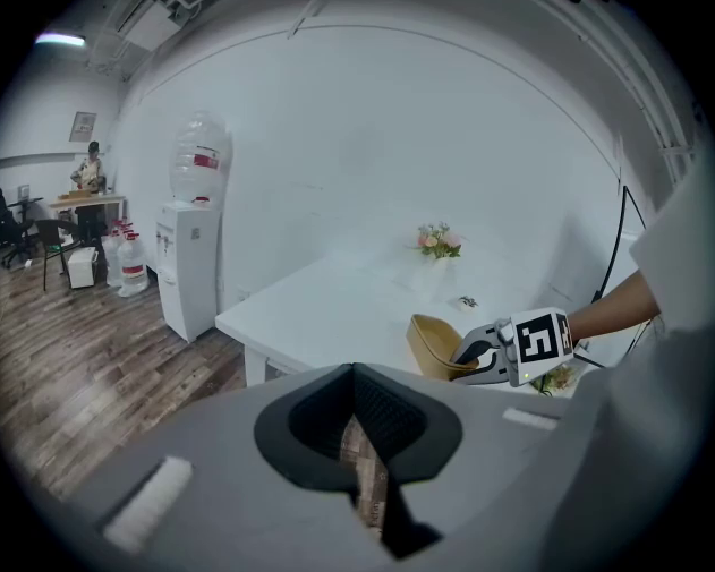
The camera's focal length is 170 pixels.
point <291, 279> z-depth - 47 centimetres
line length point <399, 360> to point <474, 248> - 67 centimetres
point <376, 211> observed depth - 70 centimetres
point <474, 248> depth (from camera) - 69 centimetres
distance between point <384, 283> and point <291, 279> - 40 centimetres
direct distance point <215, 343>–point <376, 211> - 129 centimetres
